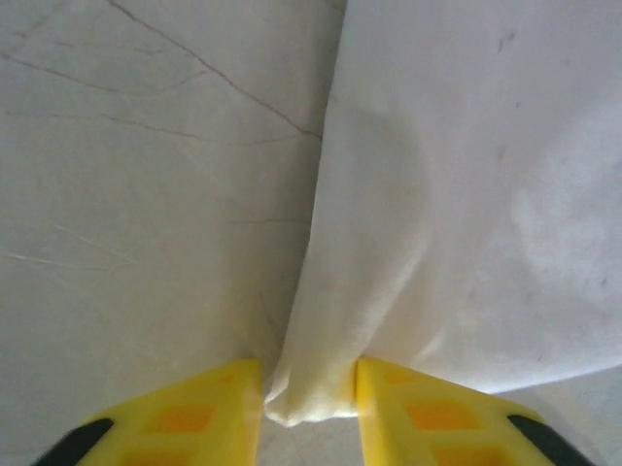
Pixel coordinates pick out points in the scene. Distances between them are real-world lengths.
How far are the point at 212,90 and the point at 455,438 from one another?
70 mm

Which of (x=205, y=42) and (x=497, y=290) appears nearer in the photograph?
(x=205, y=42)

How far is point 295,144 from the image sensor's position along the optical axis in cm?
7.9

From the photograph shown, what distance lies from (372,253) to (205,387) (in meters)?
0.046

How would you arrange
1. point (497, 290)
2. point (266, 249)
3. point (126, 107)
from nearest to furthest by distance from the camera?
point (126, 107) → point (266, 249) → point (497, 290)

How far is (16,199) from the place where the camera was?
6.0 centimetres

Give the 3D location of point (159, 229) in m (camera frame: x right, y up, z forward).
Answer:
(-0.027, 0.001, 0.072)

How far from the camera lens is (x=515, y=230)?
0.361ft

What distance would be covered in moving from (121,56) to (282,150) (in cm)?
3.2

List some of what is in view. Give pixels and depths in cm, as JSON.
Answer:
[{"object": "white t-shirt", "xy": [466, 194], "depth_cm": 9.9}]

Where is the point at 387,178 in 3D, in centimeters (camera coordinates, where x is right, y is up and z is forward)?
(1.8, 1.3, 8.6)

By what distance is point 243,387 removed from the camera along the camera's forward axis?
74 mm

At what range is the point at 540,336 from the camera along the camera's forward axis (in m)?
0.137

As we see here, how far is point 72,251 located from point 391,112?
0.067 metres

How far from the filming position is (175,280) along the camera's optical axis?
0.251ft

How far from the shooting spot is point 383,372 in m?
0.080

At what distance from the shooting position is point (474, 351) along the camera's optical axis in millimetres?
122
